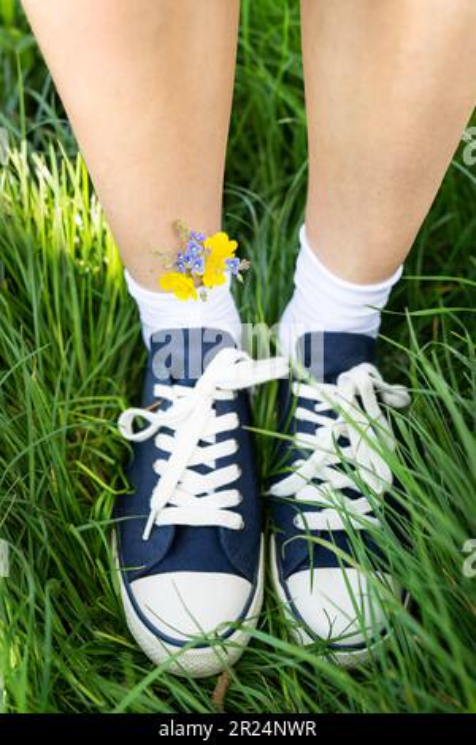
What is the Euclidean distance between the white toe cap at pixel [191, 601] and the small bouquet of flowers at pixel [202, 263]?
roughly 21.6 cm
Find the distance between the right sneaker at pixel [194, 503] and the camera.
roughly 92.1 cm
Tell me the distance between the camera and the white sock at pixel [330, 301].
roughly 93.4 cm
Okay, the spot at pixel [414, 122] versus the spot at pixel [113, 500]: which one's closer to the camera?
the spot at pixel [414, 122]
